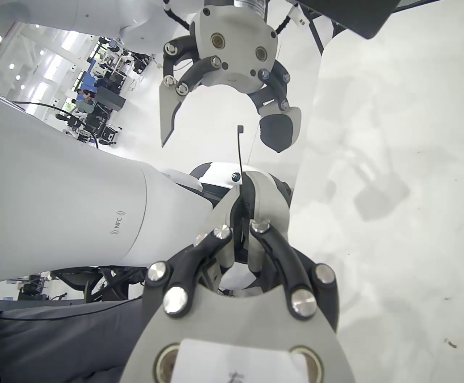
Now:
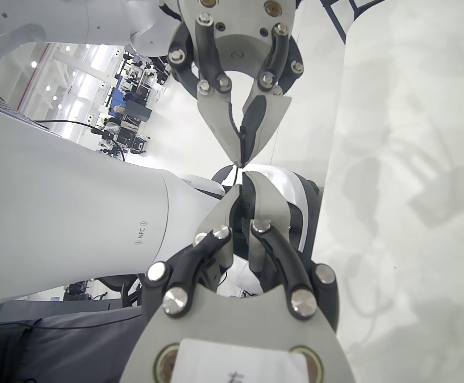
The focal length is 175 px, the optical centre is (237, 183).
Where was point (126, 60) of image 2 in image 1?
[101, 44]
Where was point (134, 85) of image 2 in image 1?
[108, 71]
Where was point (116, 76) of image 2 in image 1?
[88, 59]
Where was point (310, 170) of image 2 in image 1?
[283, 172]
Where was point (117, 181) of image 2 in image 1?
[95, 171]
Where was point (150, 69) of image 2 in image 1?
[127, 56]
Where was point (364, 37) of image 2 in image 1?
[337, 57]
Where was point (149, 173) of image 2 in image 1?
[128, 165]
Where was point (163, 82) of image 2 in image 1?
[140, 71]
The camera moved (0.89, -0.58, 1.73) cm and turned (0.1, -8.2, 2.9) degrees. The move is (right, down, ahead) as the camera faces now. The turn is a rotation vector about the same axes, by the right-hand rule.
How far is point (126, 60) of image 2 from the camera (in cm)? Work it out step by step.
In image 1: (101, 44)
Lens distortion: too large to triangulate
Estimated depth ≈ 389.0 cm
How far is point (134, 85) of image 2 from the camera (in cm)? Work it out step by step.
In image 1: (108, 71)
Lens distortion: too large to triangulate
Estimated depth ≈ 388.6 cm
